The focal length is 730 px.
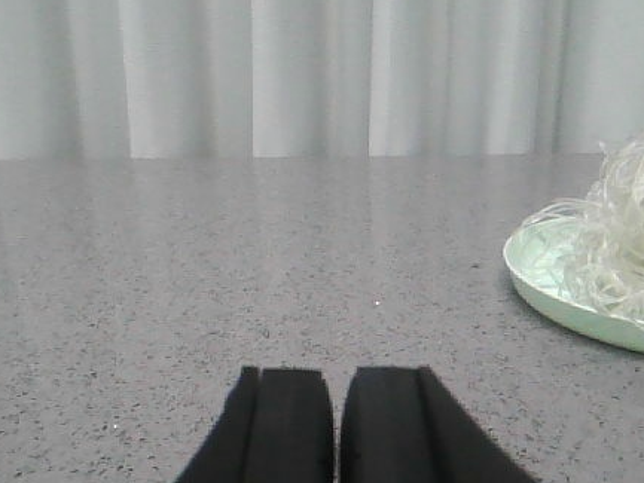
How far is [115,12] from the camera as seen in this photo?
0.752m

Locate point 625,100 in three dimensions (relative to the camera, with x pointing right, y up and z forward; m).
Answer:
(0.322, 0.150, 0.772)

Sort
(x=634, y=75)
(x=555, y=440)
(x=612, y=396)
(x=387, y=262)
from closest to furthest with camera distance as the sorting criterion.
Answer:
(x=555, y=440), (x=612, y=396), (x=387, y=262), (x=634, y=75)

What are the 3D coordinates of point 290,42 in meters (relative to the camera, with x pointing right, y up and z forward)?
(-0.032, 0.206, 0.759)

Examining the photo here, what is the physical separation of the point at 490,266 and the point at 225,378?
0.672 feet

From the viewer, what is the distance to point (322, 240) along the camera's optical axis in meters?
0.527

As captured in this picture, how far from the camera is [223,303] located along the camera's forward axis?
421 mm

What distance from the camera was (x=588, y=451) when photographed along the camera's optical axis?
0.279 meters

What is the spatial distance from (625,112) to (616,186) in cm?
43.0

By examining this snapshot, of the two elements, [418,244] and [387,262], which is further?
[418,244]

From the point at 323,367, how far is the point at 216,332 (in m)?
0.072

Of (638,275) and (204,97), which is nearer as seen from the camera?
(638,275)

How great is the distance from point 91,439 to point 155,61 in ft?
1.788

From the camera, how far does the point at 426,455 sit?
0.307 feet

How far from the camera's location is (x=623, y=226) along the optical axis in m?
0.374

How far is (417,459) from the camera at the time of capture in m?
0.093

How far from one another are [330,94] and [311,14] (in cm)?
8.5

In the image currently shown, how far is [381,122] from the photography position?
0.780 meters

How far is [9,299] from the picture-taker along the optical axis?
434 mm

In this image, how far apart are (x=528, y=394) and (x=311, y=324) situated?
12.3 centimetres

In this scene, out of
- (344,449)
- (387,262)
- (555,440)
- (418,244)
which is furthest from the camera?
(418,244)

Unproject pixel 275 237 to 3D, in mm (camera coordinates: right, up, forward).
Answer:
(-34, 3, 537)

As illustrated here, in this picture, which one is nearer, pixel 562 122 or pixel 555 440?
pixel 555 440
